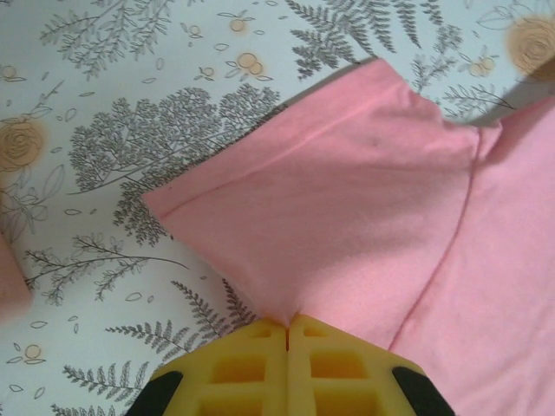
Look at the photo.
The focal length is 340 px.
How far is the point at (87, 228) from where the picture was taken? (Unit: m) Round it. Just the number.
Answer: 0.19
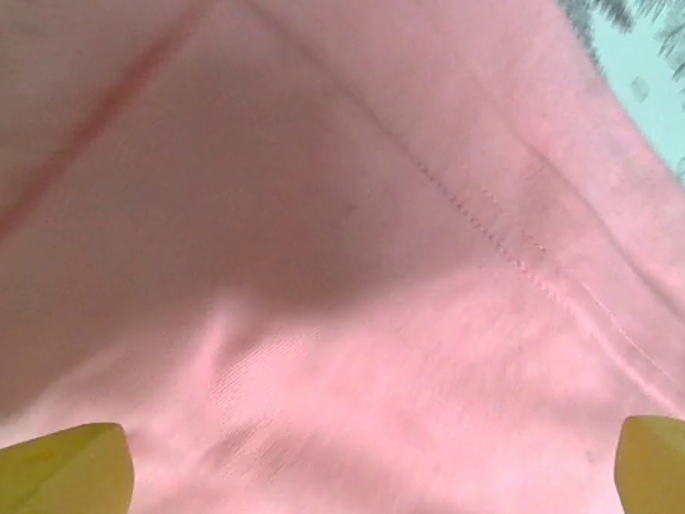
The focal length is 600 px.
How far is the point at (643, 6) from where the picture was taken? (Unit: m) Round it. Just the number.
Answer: 0.17
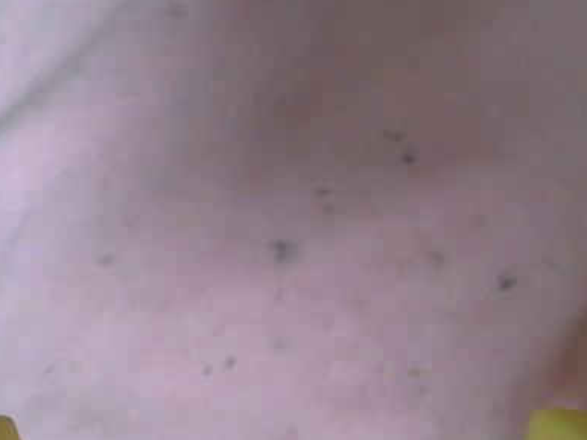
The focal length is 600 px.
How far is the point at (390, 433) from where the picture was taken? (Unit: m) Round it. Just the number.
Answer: 0.12
